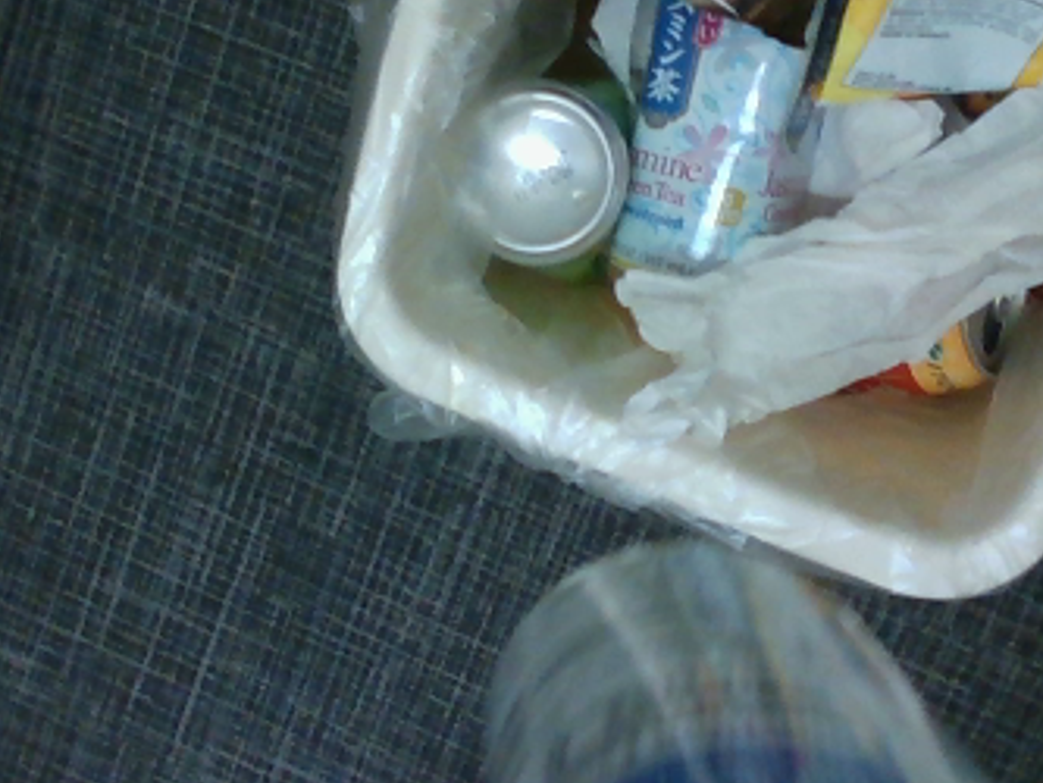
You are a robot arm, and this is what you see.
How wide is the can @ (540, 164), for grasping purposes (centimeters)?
5.4
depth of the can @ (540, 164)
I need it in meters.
0.560
